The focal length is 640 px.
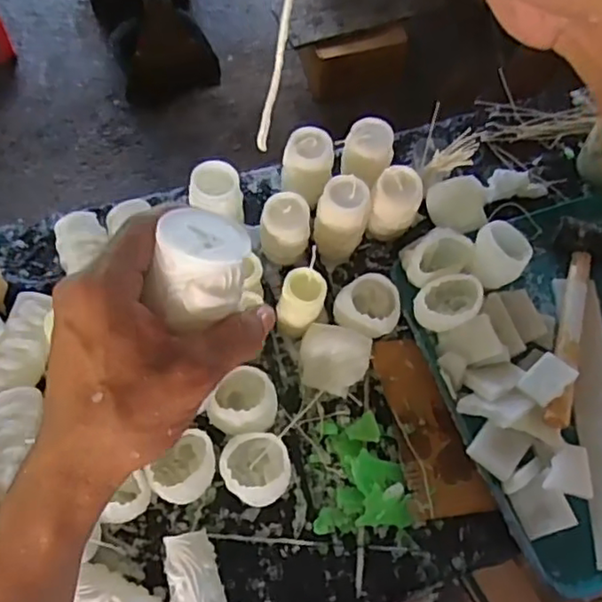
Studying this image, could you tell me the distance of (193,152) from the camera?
2.09 meters

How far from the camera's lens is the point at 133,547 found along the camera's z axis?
69.6 cm

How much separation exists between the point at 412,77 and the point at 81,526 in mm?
1752

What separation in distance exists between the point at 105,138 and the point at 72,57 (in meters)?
0.38

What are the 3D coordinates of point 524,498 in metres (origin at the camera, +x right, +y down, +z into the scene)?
(0.249, 0.220, 0.710)

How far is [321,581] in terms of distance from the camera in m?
0.69

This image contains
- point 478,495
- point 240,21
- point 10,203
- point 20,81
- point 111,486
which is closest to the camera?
point 111,486

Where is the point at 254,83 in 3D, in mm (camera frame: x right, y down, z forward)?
(-161, -753, 2198)

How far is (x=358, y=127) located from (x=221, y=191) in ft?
0.68

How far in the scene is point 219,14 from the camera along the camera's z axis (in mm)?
2523

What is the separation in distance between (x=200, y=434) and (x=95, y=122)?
1.56 meters

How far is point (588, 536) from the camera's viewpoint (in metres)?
0.69

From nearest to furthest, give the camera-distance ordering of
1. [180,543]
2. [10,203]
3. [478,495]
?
[180,543]
[478,495]
[10,203]

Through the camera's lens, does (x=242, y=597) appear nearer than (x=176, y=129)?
Yes

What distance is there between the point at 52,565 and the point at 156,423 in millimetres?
77

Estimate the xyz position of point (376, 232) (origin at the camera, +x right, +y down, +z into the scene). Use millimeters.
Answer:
(103, -93, 863)

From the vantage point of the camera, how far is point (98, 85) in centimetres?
203.3

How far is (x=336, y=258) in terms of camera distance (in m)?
0.88

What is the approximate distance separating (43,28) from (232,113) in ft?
2.50

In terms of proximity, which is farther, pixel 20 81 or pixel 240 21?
pixel 240 21

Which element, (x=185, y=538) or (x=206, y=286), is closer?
(x=206, y=286)

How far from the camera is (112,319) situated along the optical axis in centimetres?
28.7

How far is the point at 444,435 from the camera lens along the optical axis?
76.4 centimetres
